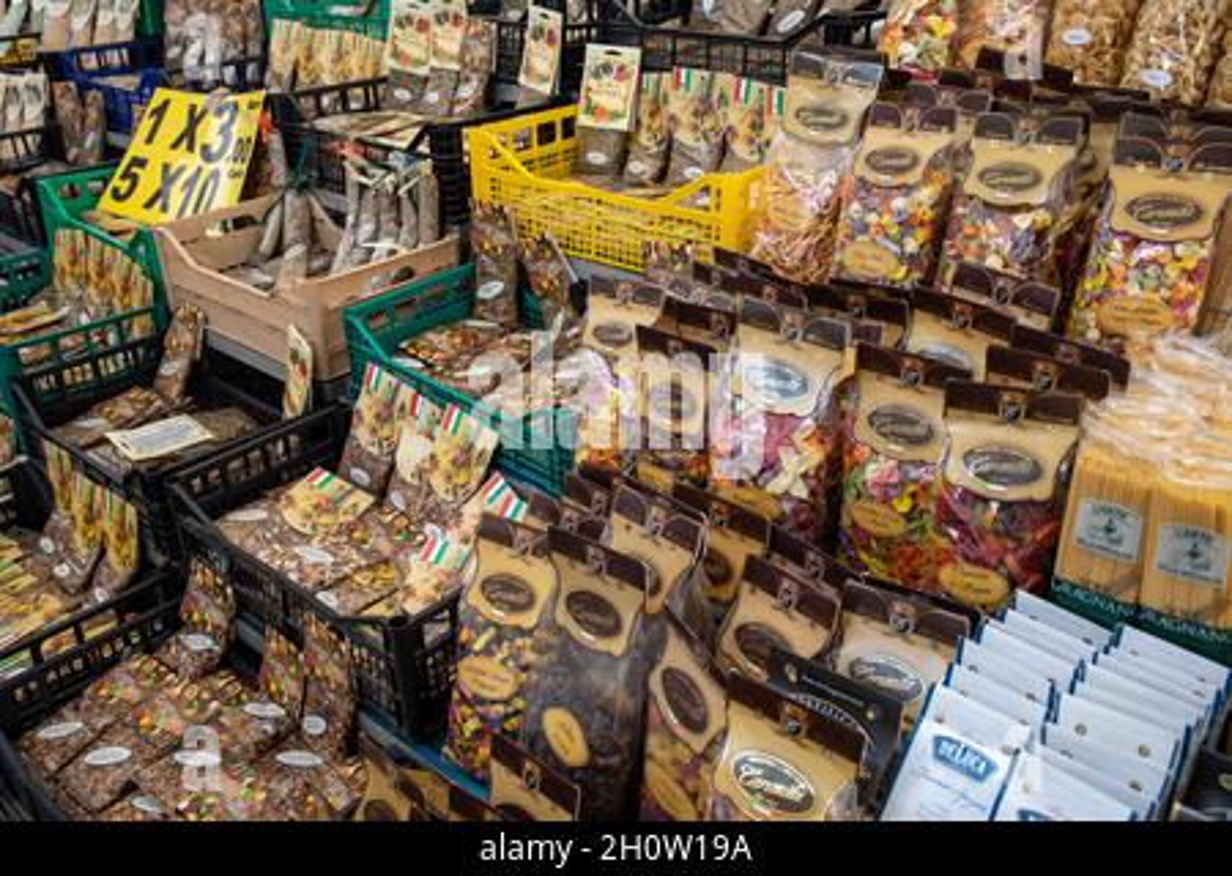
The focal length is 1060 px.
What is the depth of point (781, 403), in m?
1.540
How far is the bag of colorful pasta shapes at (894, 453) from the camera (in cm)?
145.9
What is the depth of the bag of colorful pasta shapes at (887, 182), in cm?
174.4
